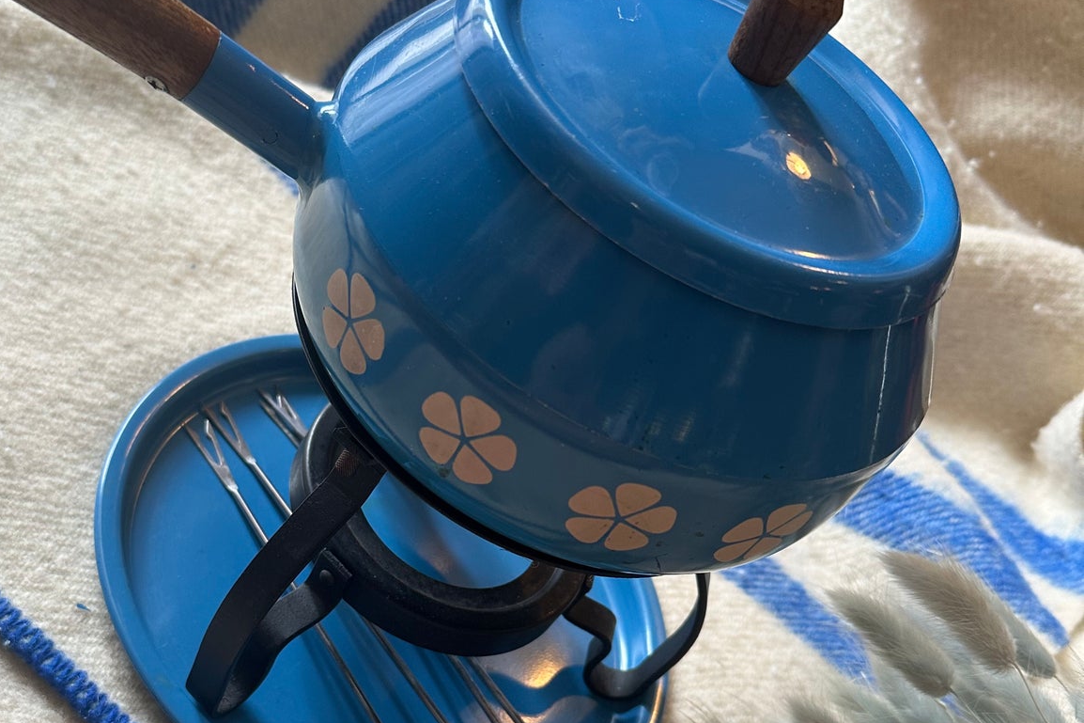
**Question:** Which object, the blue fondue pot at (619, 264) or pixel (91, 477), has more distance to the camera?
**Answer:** Looking at the blue fondue pot at (619, 264) and pixel (91, 477), the one further back is pixel (91, 477).

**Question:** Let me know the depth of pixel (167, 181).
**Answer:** The distance from the camera to pixel (167, 181) is 78.1 centimetres.

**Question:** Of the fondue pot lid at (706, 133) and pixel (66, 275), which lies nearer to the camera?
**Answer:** From the camera's viewpoint, the closer of the fondue pot lid at (706, 133) and pixel (66, 275) is the fondue pot lid at (706, 133).

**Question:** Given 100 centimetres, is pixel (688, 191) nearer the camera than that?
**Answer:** yes

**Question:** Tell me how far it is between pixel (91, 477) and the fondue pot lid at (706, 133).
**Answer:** The distance separating pixel (91, 477) and the fondue pot lid at (706, 133) is roughly 29.3 centimetres.

